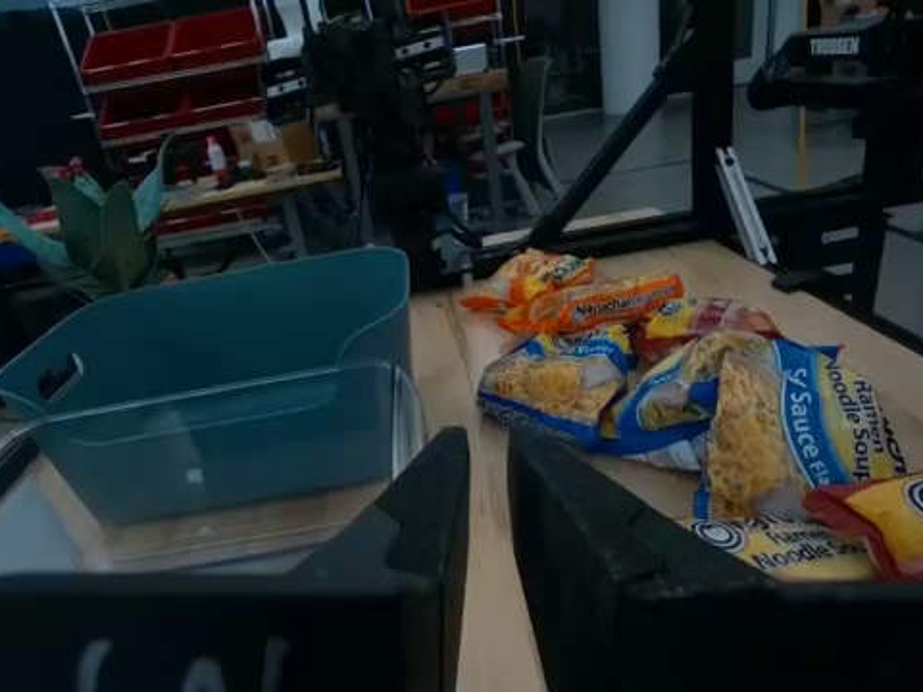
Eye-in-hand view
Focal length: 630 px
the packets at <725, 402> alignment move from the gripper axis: 14.0 centimeters to the right, then 8.2 centimeters down
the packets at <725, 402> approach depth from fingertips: 20.4 centimeters
